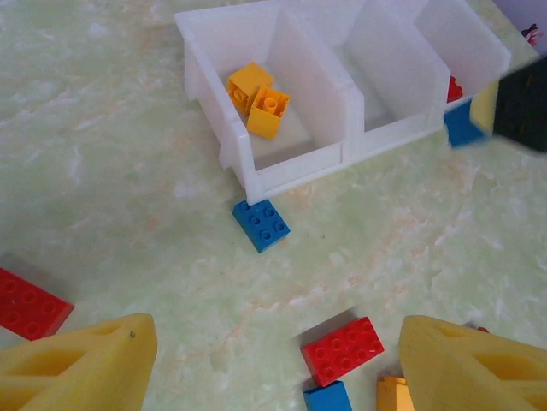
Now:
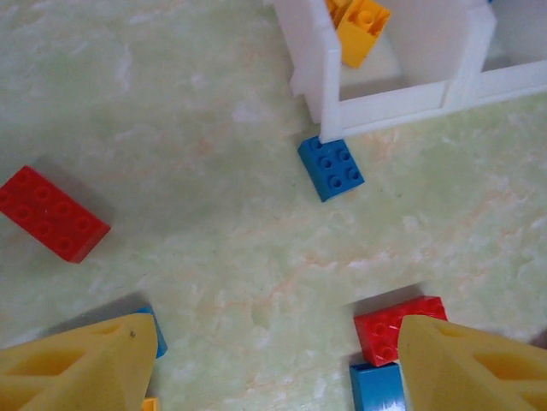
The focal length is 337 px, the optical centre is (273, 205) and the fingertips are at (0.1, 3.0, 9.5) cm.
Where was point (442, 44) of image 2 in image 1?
[331, 116]
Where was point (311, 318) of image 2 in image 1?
[263, 356]
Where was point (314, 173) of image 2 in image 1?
[249, 230]
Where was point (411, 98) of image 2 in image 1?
[316, 159]
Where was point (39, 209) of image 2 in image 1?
[7, 301]
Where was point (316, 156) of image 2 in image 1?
[247, 216]
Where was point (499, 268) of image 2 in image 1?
[416, 283]
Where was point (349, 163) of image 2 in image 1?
[275, 218]
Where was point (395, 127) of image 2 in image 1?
[311, 181]
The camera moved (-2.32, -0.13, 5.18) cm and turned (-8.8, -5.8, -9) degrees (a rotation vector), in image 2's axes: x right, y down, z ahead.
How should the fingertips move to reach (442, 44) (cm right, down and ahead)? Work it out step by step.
Match in image 1: (331, 116)
Lens distortion: small
With the camera's turn undone = (331, 116) rotated by (8.8, 5.8, 9) degrees = (390, 69)
Disparity in x = 390 - 442 = -52 px
Pixels from centre = 390 - 273 = 117 px
Depth = (focal length * move right - pixels from centre * move ahead) / disparity = (337 * (-2.32) - 117 * 5.18) / (-52) = (-781.84 - 606.06) / (-52) = -1387.9 / (-52) = 26.7 cm
Right of the camera = (x - centre x) * depth / focal length = (442 - 273) * 26.7 / 337 = 13.4 cm
Down from the camera = (y - centre y) * depth / focal length = (44 - 205) * 26.7 / 337 = -12.8 cm
Offset = (right, down, depth) - fingertips = (13.4, -12.8, 26.7) - (0.1, 3.0, 9.5) = (13.3, -15.8, 17.2) cm
Would closing now pinch that exact spot? no
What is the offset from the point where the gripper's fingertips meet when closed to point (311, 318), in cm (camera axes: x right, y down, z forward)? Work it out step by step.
Match in image 1: (263, 356)
Lens distortion: small
With the camera's turn undone = (263, 356) rotated by (8.8, 5.8, 9) degrees = (278, 297)
Disparity in x = 278 - 311 = -33 px
Pixels from centre = 278 - 273 = 5 px
Depth = (focal length * move right - pixels from centre * move ahead) / disparity = (337 * (-2.32) - 5 * 5.18) / (-33) = (-781.84 - 25.9) / (-33) = -807.74 / (-33) = 24.5 cm
Right of the camera = (x - centre x) * depth / focal length = (311 - 273) * 24.5 / 337 = 2.8 cm
Down from the camera = (y - centre y) * depth / focal length = (318 - 205) * 24.5 / 337 = 8.2 cm
Offset = (right, down, depth) - fingertips = (2.8, 8.2, 24.5) - (0.1, 3.0, 9.5) = (2.7, 5.2, 15.0) cm
Would closing now pinch that exact spot? no
